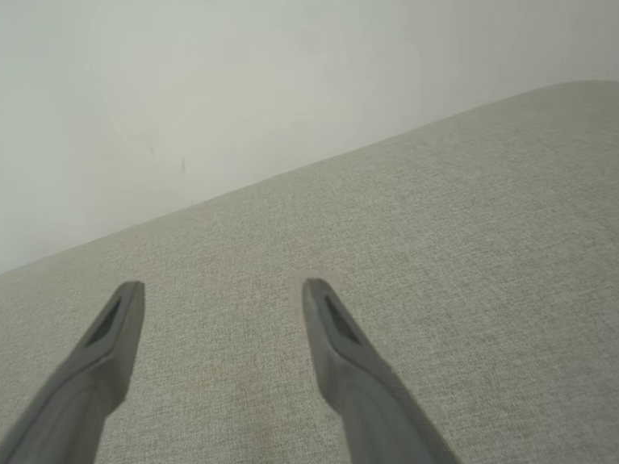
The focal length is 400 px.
- What depth would a depth sensor at the camera report for the surface at column 520, row 224? Measure in metres.
- 0.267 metres
- distance from camera to the surface at column 481, row 215? Measure in metres.
- 0.282 metres
- Is the surface at column 47, row 346 nearer to the point the photo was taken from than the surface at column 1, row 197?
- yes
- the camera and the surface at column 595, row 76 less than 0.4 metres apart?
- no
- The surface at column 1, row 197 to the surface at column 217, row 73, how far? Measure in metres.
- 0.398 metres
- What is the distance between the camera and the surface at column 428, row 169? Measure in metres.
- 0.356 metres
